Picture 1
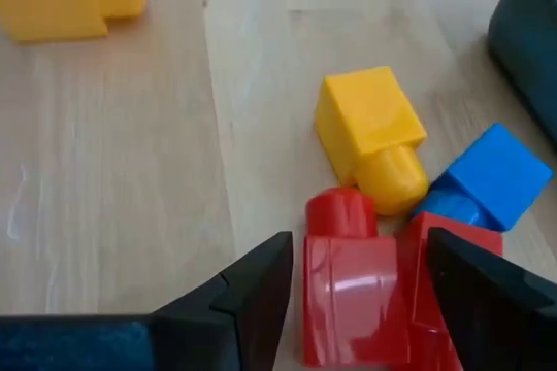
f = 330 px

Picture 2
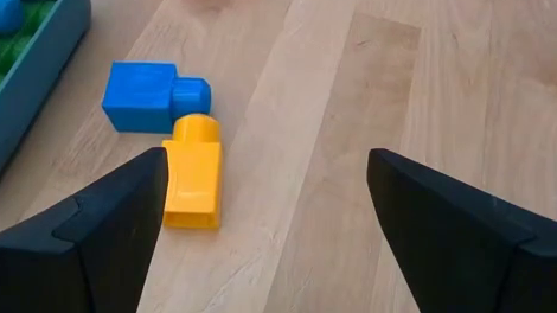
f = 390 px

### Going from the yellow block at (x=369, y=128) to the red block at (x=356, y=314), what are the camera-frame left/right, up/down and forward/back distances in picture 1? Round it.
left 1 centimetre, down 6 centimetres and back 3 centimetres

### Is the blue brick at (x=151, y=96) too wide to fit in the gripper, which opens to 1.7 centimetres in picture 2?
yes

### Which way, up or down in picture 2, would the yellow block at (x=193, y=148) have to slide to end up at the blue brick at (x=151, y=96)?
up

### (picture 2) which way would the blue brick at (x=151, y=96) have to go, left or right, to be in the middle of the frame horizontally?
right

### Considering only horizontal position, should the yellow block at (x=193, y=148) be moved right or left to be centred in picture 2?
right

